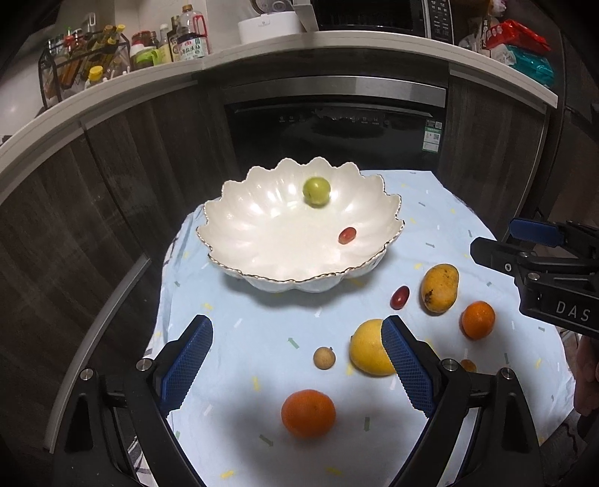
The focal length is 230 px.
> To centre the mango in view, should the wrist camera pan left or right?
Right
> If the rule is 'grab the green fruit located at x=316, y=191 unless it is farther from the camera than the mango', should the green fruit located at x=316, y=191 be grabbed?
No
> Would panning the wrist camera slightly left bring the mango nearer the image centre?
No
